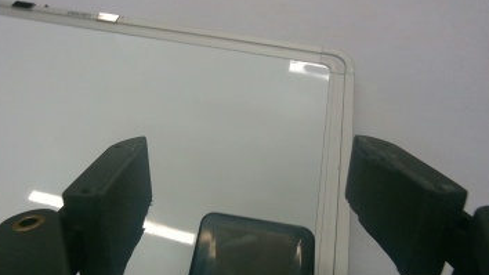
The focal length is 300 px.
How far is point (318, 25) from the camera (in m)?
0.264
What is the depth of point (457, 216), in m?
0.071
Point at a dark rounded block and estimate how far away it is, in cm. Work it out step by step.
Pixel: (249, 268)
Edges: (190, 268), (313, 272)
Apparent size = √((313 − 190)² + (272 − 268)²) = 123 px
Actual size ≈ 5.0 cm
Distance from the camera = focal length × actual size ÷ apparent size = 300 × 5.0 ÷ 123 = 12.2 cm
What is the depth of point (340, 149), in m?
0.184
